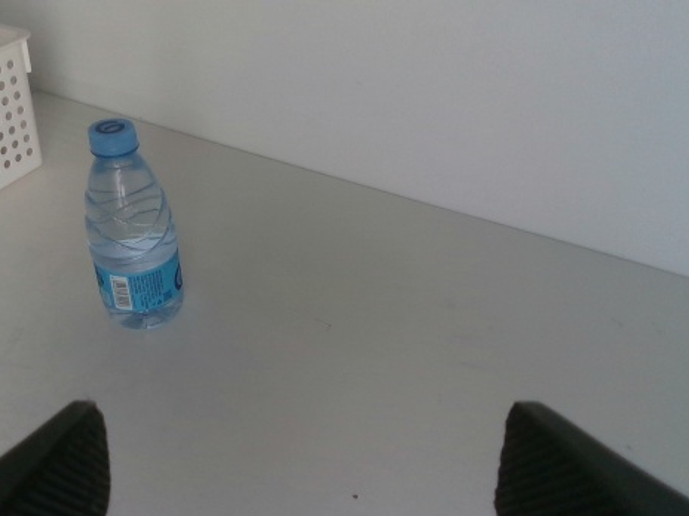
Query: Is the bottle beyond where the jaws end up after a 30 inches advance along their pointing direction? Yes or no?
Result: No.
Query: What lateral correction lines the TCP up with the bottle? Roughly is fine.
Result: Looks like 4 inches left.
